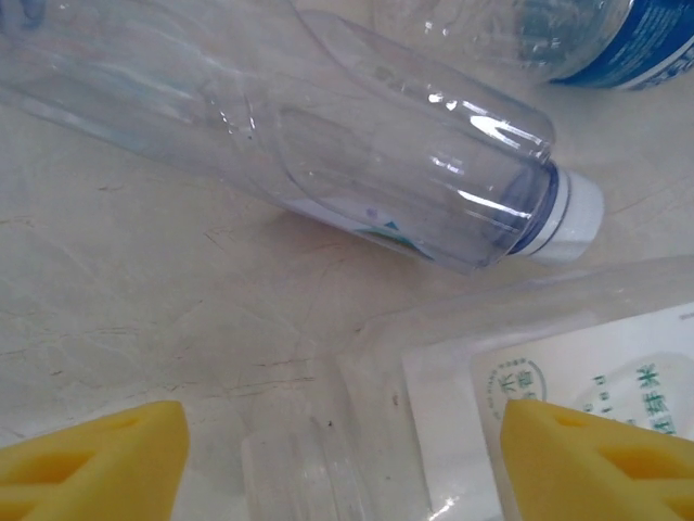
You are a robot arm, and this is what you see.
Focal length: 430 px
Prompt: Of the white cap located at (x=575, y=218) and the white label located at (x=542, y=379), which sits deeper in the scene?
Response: The white cap is farther.

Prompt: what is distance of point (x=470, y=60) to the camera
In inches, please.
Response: Roughly 7.0 inches.

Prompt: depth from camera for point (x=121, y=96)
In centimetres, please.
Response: That's 10.5 centimetres.

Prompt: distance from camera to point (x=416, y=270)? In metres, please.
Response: Close to 0.155 metres.

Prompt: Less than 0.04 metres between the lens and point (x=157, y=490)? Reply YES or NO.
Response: NO

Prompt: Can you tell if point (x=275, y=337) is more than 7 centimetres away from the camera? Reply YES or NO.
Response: YES

